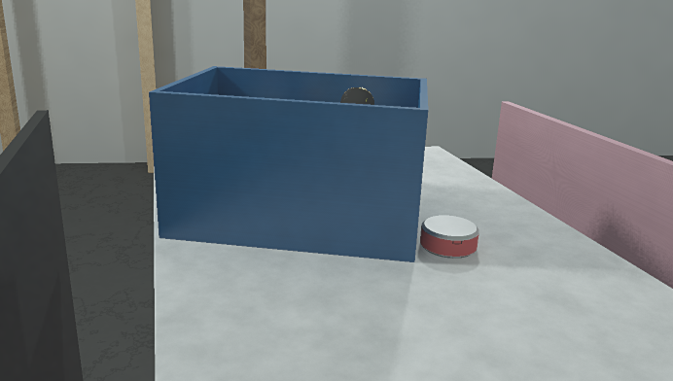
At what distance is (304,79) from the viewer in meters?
1.003

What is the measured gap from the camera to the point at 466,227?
0.852 meters

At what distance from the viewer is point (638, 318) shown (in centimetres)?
70.2

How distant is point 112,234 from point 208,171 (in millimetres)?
2032

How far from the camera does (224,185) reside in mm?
819

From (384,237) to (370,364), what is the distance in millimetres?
243

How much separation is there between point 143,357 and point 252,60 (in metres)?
1.396

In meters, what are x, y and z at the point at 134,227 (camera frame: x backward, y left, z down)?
(-2.727, 0.952, 0.176)

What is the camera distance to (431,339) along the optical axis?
0.646 m

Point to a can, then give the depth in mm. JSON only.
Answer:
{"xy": [449, 236], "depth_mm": 823}

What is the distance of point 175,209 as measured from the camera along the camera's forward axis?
2.766ft

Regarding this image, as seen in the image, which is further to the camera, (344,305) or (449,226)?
(449,226)

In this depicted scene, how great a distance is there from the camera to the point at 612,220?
3.601 ft

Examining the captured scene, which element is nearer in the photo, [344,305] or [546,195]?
[344,305]

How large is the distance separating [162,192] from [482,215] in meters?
0.529

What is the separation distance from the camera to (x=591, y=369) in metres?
0.605

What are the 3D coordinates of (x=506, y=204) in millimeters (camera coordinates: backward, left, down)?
(-1045, -308, 25)

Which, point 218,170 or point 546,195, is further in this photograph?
point 546,195
